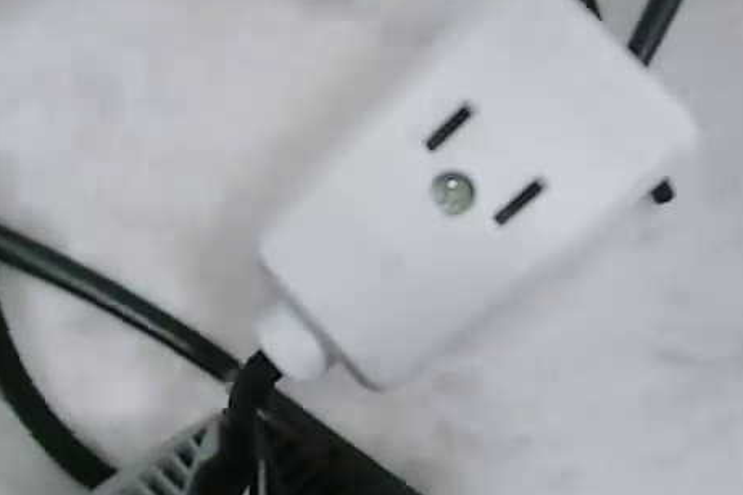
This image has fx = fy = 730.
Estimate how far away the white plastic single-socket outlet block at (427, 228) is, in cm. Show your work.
Actual size ≈ 6.2 cm
Edge pixels: (280, 368), (621, 46)
Apparent size = √((621 − 280)² + (368 − 46)²) = 469 px
Depth = focal length × actual size / apparent size = 730 × 6.2 / 469 = 9.7 cm
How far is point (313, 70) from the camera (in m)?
0.109
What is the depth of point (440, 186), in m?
0.095
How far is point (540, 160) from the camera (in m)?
0.091
